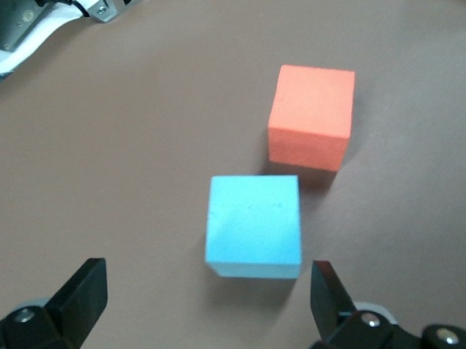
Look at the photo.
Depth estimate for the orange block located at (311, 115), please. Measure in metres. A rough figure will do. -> roughly 0.26 m
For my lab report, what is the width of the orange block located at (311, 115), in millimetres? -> roughly 59 mm
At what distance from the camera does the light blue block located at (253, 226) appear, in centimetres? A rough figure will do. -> roughly 23 cm
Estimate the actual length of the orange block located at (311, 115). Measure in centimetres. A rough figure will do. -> roughly 8 cm
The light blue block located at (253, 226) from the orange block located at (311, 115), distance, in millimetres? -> roughly 96 mm
